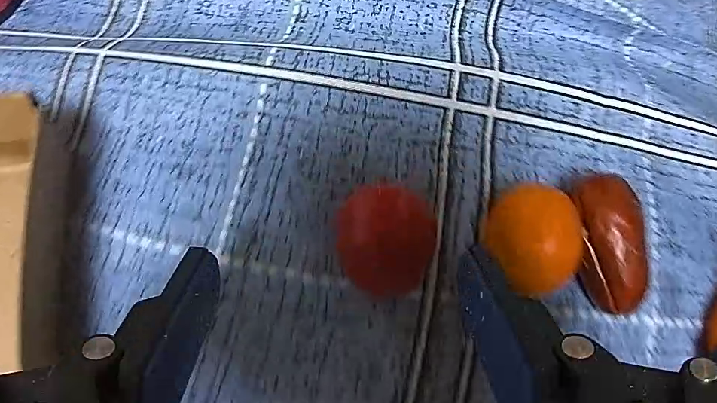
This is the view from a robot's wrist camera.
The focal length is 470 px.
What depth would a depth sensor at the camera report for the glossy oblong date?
0.12 m.
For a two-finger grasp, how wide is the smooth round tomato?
0.03 m.
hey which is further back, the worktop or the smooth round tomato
The worktop.
